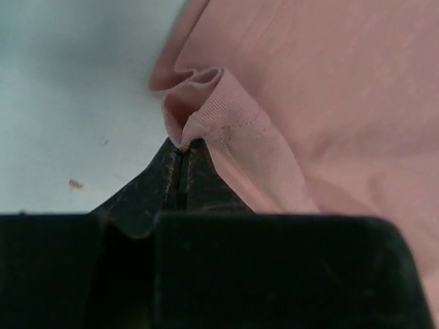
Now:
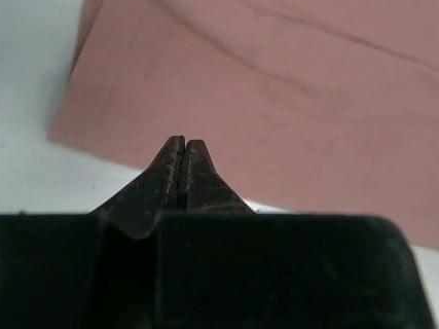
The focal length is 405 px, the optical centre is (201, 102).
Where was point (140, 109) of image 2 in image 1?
[296, 116]
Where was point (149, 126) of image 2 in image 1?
[304, 141]
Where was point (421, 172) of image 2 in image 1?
out of view
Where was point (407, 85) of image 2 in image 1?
out of view
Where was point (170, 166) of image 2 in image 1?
on the gripper
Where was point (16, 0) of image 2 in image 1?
out of view
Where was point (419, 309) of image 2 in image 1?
on the gripper
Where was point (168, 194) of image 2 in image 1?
on the gripper
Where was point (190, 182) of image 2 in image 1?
on the gripper
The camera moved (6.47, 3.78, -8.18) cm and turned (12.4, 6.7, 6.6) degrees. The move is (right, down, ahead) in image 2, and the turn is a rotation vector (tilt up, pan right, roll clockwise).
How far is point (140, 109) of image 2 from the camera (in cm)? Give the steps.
Same point in image 1: (296, 116)
Lens distortion: small
Without the rotation = (296, 116) rotated by (-12.4, -6.7, -6.6) degrees = (255, 196)
Disparity in x = 255 - 140 = 115 px
Pixels from centre = 255 - 201 = 54 px
Depth = (focal length * move right - pixels from centre * move ahead) / disparity = (405 * 6.47 - 54 * (-8.18)) / 115 = (2620.35 - (-441.72)) / 115 = 3062.07 / 115 = 26.6 cm
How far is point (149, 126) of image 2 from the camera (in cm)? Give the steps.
Same point in image 1: (304, 141)
Lens distortion: small
Without the rotation = (304, 141) rotated by (-12.4, -6.7, -6.6) degrees = (267, 221)
Disparity in x = 267 - 149 = 118 px
Pixels from centre = 267 - 201 = 66 px
Depth = (focal length * move right - pixels from centre * move ahead) / disparity = (405 * 6.47 - 66 * (-8.18)) / 118 = (2620.35 - (-539.88)) / 118 = 3160.23 / 118 = 26.8 cm
